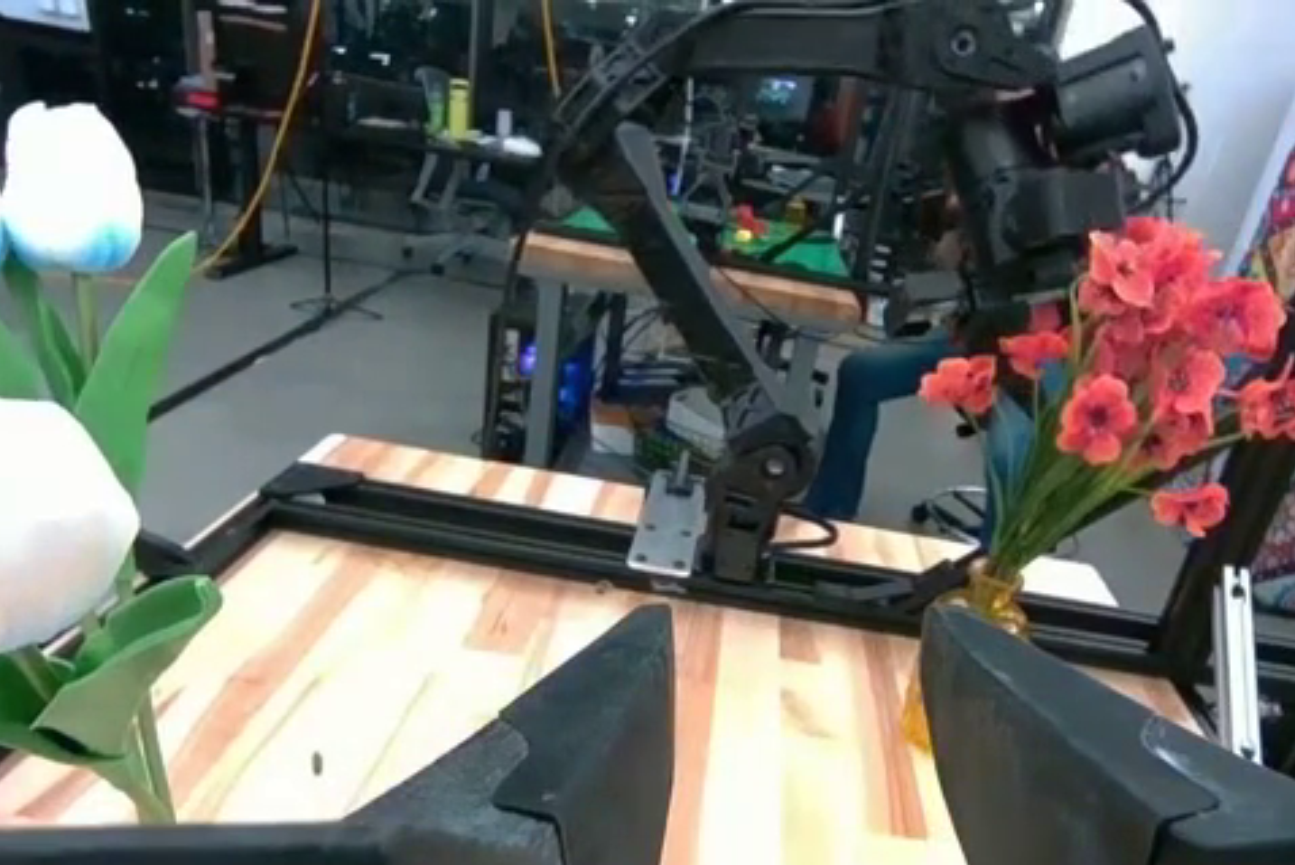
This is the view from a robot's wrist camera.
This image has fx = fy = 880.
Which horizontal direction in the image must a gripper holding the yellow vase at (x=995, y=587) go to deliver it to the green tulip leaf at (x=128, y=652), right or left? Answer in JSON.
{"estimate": "left"}

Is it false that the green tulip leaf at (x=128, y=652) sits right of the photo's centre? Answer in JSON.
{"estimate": "yes"}

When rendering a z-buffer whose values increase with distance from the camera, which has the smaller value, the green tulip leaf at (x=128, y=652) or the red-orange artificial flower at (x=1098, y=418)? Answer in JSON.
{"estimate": "the green tulip leaf"}

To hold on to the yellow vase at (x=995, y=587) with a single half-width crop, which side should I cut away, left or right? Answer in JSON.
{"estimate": "left"}

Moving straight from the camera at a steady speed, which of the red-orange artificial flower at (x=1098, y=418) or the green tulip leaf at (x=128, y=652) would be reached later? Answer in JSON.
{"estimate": "the red-orange artificial flower"}

